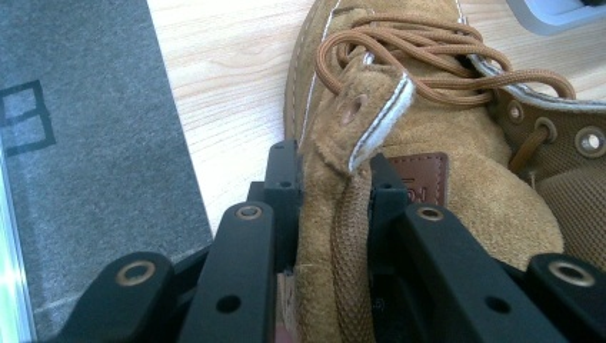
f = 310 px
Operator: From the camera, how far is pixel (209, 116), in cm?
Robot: 21.6cm.
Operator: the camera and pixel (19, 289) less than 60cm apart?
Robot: Nope.
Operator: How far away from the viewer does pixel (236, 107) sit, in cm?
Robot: 21.9cm.
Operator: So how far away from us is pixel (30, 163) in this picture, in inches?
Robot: 31.3in.
